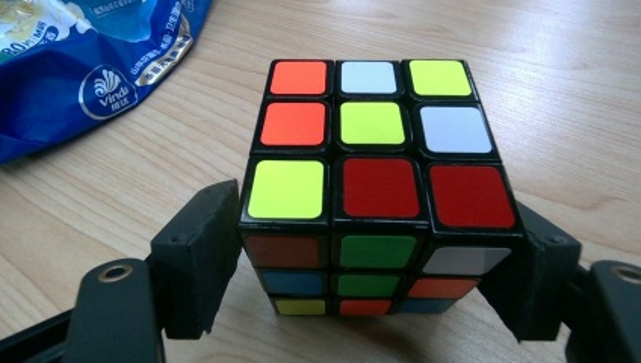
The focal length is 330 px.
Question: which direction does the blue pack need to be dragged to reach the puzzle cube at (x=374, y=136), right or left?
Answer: right

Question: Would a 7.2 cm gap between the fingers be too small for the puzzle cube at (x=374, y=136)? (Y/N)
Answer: N

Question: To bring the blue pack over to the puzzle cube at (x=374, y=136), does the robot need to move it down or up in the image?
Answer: down

